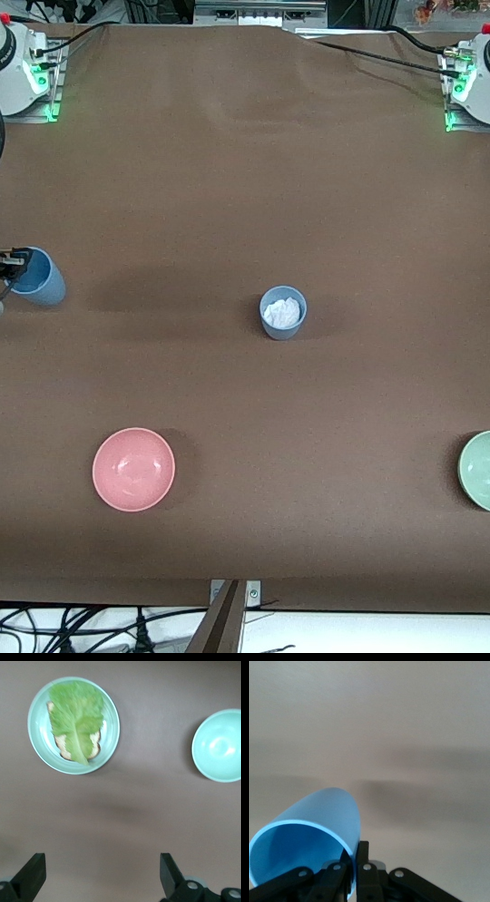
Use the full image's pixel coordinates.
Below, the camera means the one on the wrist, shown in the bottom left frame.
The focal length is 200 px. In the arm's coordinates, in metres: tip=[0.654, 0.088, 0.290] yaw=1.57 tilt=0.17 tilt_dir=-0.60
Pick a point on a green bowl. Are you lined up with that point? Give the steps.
Green bowl: pixel (229, 745)
Where the gripper would land: (123, 781)
Gap right in the picture ≈ 0.225 m
Gap up in the picture ≈ 0.079 m
Picture right, in the arm's axes = (cos(yaw), sin(yaw)) = (cos(1.57), sin(1.57)) = (0.001, 1.000)
Picture up, in the arm's axes = (-sin(yaw), cos(yaw)) = (-1.000, 0.001)
Move = gap right * picture right + gap up * picture up = 0.225 * (0.001, 1.000) + 0.079 * (-1.000, 0.001) = (-0.079, 0.225) m
New position = tip + move = (0.654, 0.088) + (-0.079, 0.225) = (0.575, 0.313) m
Length of the move = sqrt((-0.079)^2 + 0.225^2) = 0.238 m
Lined up (within 0.02 m)? 0.238 >= 0.02, so no
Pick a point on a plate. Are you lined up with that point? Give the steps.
Plate: pixel (36, 727)
Where the gripper would land: (123, 781)
Gap right in the picture ≈ -0.189 m
Gap up in the picture ≈ 0.127 m
Picture right, in the arm's axes = (cos(yaw), sin(yaw)) = (cos(1.57), sin(1.57)) = (0.001, 1.000)
Picture up, in the arm's axes = (-sin(yaw), cos(yaw)) = (-1.000, 0.001)
Move = gap right * picture right + gap up * picture up = -0.189 * (0.001, 1.000) + 0.127 * (-1.000, 0.001) = (-0.127, -0.189) m
New position = tip + move = (0.654, 0.088) + (-0.127, -0.189) = (0.527, -0.101) m
Length of the move = sqrt((-0.127)^2 + (-0.189)^2) = 0.228 m
Lined up (within 0.02 m)? 0.228 >= 0.02, so no
